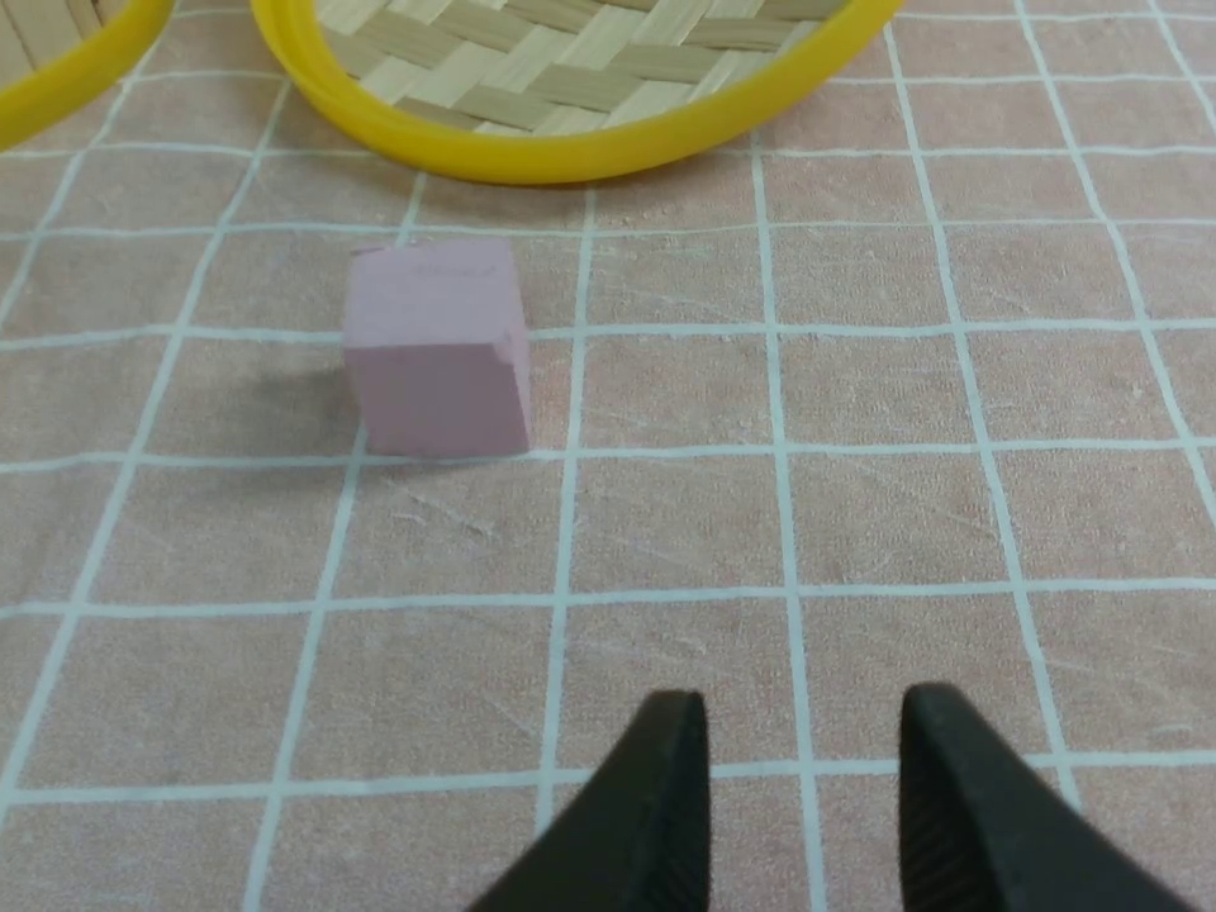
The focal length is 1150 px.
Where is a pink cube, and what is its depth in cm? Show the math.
Position in the image: (435, 331)
Opposite edges: (432, 243), (440, 457)
Apparent span = √((440 - 432)² + (457 - 243)²) = 214 px
Physical span ≈ 4.8 cm
Distance from the camera = focal length × physical span / apparent span = 1150 × 4.8 / 214 = 25.8 cm
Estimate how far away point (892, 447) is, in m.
0.267
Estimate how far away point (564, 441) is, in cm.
26.7
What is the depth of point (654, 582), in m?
0.241
